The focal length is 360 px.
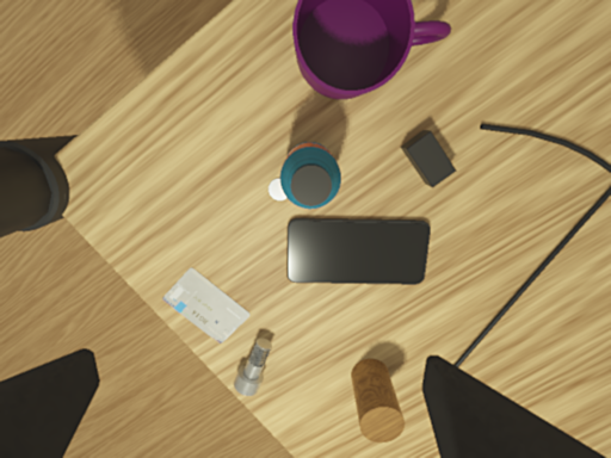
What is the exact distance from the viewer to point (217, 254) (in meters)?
0.39

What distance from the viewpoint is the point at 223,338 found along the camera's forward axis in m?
0.42

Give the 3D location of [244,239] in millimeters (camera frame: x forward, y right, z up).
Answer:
(385, -66, -11)

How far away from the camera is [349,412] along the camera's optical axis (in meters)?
0.45

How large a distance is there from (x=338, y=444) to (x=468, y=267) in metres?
0.28

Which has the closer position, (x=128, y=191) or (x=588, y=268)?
(x=128, y=191)

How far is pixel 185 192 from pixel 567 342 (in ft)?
1.53

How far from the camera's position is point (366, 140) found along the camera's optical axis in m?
0.35

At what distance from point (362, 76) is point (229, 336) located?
0.31 meters

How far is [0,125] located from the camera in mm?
932

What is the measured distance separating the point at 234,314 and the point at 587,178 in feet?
1.31

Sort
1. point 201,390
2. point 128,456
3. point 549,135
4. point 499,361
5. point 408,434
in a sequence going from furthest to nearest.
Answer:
1. point 128,456
2. point 201,390
3. point 408,434
4. point 499,361
5. point 549,135

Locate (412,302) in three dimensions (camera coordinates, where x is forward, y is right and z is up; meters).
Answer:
(0.407, 0.121, -0.083)

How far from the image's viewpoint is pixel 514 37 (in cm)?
32.7

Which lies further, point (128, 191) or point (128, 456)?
point (128, 456)

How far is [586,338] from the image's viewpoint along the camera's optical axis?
16.54 inches

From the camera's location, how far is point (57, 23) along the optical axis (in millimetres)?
862
